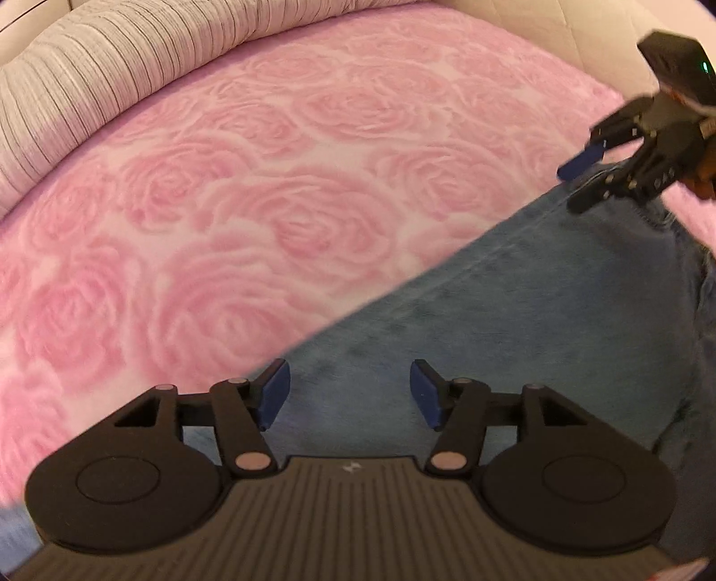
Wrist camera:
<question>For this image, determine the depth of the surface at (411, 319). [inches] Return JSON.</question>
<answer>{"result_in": 7.9}</answer>
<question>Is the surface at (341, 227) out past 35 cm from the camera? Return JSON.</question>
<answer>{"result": false}</answer>
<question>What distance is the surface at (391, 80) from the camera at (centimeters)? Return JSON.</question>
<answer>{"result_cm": 34.5}</answer>
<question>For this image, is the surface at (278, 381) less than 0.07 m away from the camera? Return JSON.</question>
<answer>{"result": false}</answer>
